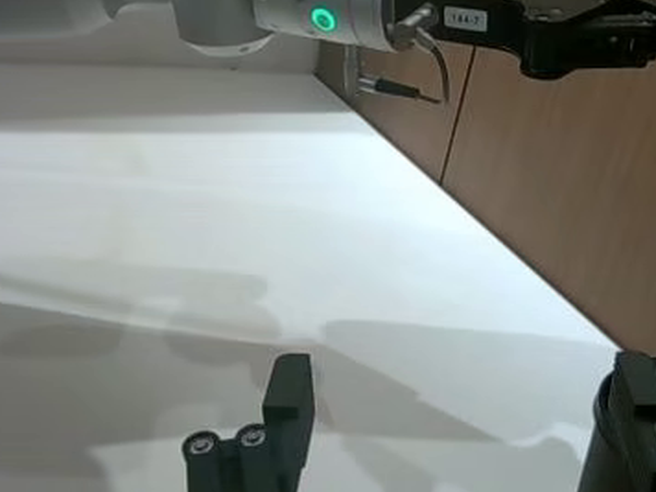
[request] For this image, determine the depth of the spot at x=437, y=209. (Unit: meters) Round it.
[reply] 0.75
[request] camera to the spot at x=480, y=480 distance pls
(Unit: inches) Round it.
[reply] 17
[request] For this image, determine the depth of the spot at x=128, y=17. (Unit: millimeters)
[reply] 942
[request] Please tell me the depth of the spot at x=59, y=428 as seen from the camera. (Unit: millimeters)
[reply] 437
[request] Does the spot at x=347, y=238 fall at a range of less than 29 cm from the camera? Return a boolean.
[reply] false
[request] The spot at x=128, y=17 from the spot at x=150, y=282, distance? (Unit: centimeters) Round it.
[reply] 51
